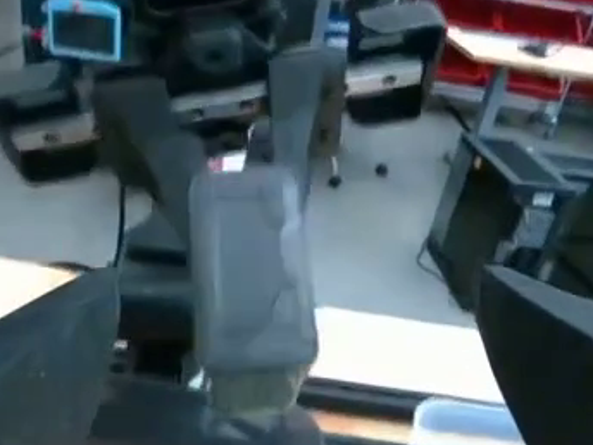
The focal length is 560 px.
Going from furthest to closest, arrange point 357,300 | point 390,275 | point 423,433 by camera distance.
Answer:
point 390,275, point 357,300, point 423,433

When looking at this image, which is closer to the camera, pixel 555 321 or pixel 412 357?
pixel 555 321

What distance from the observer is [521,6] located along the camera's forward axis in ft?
12.685

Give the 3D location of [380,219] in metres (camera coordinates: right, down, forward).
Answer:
(0.382, -0.015, 2.667)

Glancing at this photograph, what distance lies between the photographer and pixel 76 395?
85mm

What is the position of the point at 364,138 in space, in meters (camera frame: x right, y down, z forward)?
(0.423, -0.536, 3.599)

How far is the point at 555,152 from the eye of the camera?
2.256 meters

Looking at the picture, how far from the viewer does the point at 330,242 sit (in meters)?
2.424

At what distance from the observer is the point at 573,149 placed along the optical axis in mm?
3683

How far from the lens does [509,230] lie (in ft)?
6.582

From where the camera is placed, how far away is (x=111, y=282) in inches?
3.96

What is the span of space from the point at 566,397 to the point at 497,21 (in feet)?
13.893

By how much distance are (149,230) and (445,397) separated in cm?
29.3

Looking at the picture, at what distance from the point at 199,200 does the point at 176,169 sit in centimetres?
4.1

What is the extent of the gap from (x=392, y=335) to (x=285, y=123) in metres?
0.393

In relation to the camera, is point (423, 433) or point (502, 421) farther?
point (502, 421)

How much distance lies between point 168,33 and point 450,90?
4.063 m

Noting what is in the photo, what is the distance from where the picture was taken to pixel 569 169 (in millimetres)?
2100

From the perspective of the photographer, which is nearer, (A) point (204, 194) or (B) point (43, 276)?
(A) point (204, 194)

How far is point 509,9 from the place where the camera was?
3875 millimetres

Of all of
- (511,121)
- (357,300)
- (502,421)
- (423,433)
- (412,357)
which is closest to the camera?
(423,433)

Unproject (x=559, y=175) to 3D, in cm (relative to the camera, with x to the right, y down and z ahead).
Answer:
(91.3, -16.9, 203.8)

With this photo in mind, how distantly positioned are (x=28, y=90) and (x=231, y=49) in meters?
0.075
